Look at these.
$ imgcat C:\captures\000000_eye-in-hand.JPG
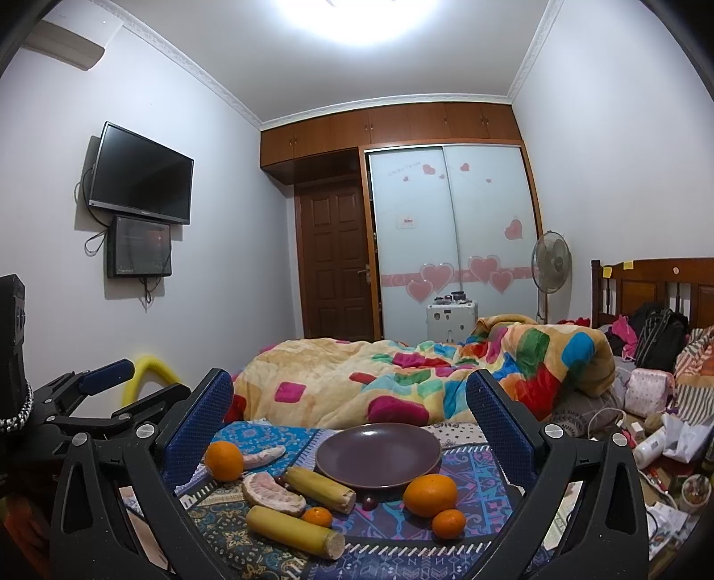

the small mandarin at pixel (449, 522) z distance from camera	20 cm.
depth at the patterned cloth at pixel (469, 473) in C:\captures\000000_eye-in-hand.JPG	31 cm.
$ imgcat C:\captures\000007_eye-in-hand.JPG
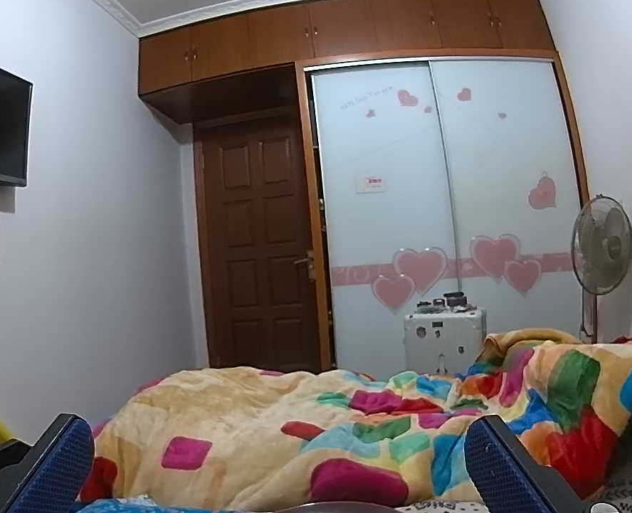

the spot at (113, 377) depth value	198 cm.
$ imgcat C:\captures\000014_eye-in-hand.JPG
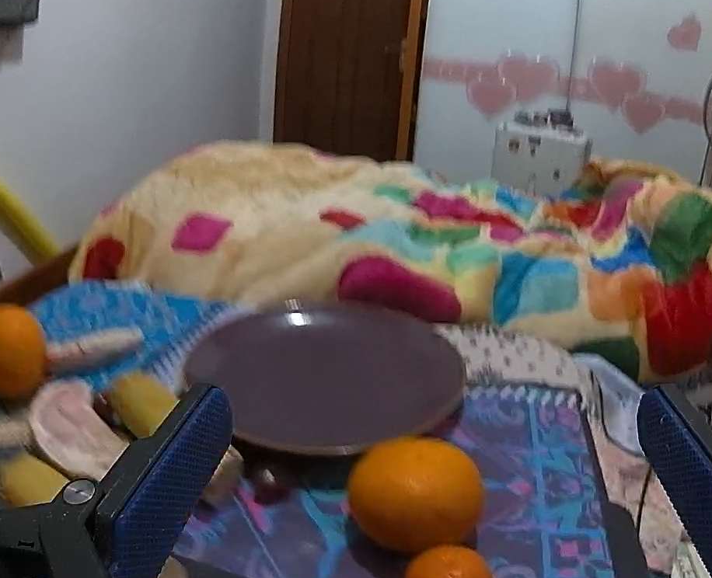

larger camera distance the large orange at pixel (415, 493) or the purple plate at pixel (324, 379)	The purple plate.
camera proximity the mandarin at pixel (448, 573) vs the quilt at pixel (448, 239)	The mandarin.
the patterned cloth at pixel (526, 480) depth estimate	25 cm.
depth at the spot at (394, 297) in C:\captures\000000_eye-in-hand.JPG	231 cm.
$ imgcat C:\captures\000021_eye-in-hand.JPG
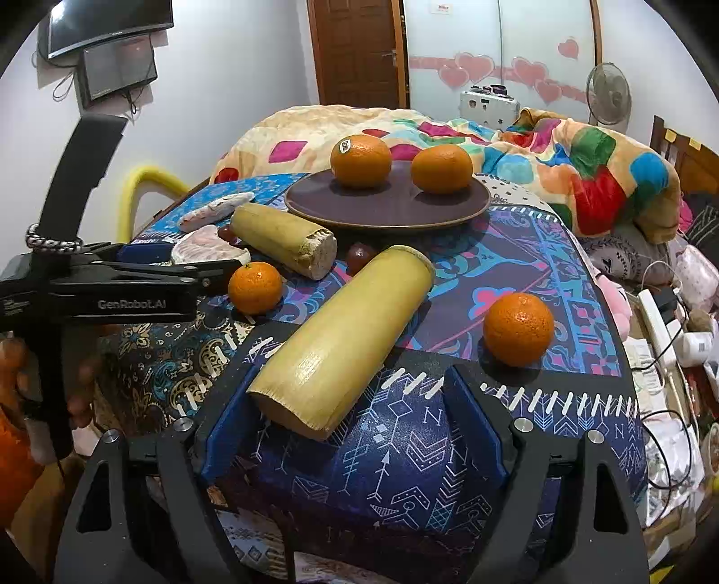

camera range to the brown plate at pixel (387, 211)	24 cm.
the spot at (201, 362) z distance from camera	13 cm.
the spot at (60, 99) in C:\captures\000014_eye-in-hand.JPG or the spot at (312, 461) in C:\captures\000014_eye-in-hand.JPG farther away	The spot at (60, 99) in C:\captures\000014_eye-in-hand.JPG.
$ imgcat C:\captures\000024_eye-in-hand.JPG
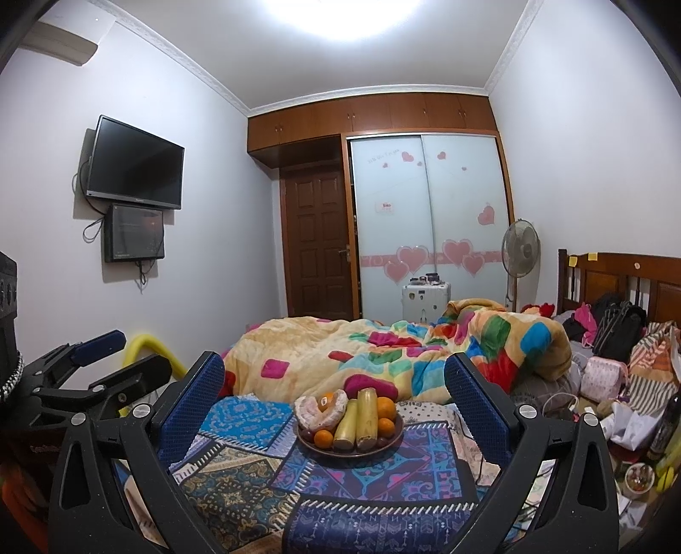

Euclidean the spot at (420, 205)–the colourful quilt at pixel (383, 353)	165 cm.
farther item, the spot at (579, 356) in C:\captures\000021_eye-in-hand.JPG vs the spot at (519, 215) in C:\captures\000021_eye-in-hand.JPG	The spot at (519, 215) in C:\captures\000021_eye-in-hand.JPG.
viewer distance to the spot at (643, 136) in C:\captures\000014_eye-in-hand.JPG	181 cm.
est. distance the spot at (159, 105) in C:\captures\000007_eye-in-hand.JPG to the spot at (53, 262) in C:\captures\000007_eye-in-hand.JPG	148 cm.
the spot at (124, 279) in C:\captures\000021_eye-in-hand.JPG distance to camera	10 cm.
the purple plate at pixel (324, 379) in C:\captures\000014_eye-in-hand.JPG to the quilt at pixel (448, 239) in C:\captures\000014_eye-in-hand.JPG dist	48 cm.
